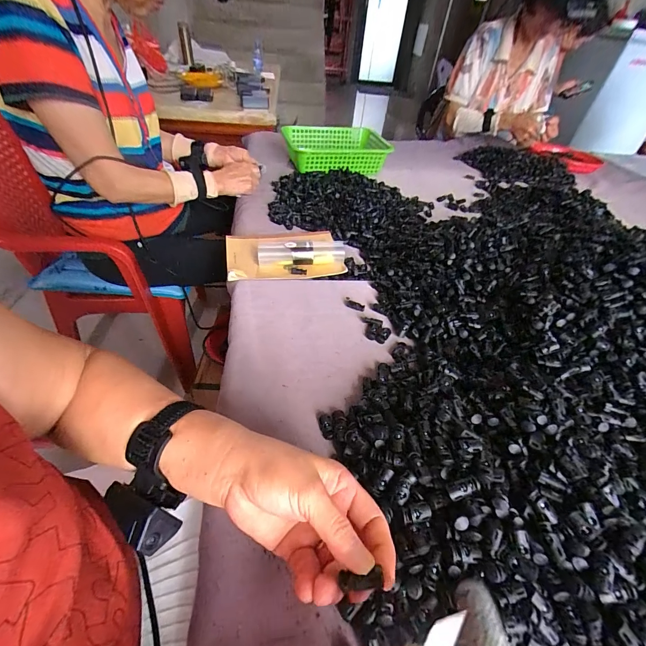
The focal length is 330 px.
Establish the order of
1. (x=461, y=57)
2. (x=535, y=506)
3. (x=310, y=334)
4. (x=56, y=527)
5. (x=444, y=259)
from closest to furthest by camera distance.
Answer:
(x=56, y=527) < (x=535, y=506) < (x=310, y=334) < (x=444, y=259) < (x=461, y=57)

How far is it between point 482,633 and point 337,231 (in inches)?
25.44

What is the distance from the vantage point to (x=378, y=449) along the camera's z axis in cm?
32.2

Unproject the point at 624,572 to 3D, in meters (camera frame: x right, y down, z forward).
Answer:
(0.237, 0.196, 0.260)

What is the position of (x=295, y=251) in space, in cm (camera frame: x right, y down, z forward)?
(-4.9, -12.8, 59.3)

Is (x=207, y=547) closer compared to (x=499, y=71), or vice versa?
(x=207, y=547)

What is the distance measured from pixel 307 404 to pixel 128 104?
725 millimetres

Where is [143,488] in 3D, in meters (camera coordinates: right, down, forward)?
(-0.142, 0.131, 0.259)

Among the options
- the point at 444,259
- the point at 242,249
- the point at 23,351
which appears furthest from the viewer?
the point at 242,249

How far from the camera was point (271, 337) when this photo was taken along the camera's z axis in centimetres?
46.0

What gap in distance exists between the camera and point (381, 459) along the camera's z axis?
316 mm

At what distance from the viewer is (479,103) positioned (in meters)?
1.250

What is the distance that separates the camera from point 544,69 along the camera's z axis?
4.002 ft

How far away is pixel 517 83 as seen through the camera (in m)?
1.225

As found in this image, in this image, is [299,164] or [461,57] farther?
[461,57]

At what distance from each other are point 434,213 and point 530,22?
0.863 m

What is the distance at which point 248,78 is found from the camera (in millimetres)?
1671

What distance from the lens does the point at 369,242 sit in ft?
2.271

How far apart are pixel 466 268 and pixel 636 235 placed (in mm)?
238

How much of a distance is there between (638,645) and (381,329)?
36.0 centimetres

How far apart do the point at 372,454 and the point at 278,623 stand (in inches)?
5.86

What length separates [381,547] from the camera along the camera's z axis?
222 mm
